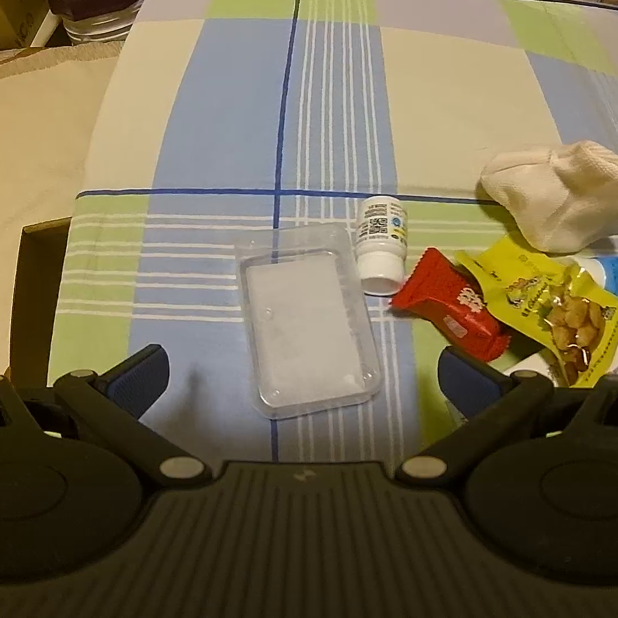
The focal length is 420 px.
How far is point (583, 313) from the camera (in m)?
0.182
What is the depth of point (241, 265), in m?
0.220
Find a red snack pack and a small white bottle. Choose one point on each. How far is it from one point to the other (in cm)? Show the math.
Red snack pack: pixel (447, 307), depth ~ 19.0 cm
Small white bottle: pixel (381, 243), depth ~ 20.4 cm
Gap in the image plane ~ 4.4 cm
Depth gap = 20.4 - 19.0 = 1.4 cm
Straight-line distance = sqrt(gap in the image plane**2 + depth gap**2) = sqrt(4.4**2 + 1.4**2) = 4.6 cm
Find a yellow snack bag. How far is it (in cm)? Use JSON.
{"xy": [552, 307], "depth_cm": 18.8}
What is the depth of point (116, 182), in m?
0.236
